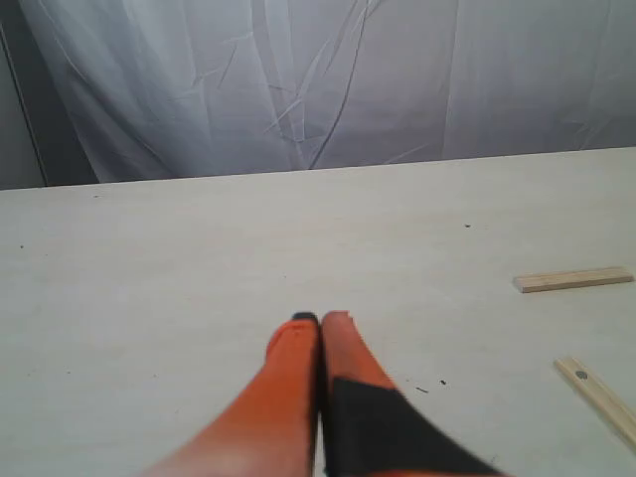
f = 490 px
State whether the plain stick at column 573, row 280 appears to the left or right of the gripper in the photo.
right

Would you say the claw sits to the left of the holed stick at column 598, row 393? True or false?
true

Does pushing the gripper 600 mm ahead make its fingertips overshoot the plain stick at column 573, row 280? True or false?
true

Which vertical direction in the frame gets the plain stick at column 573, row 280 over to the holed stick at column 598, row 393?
down

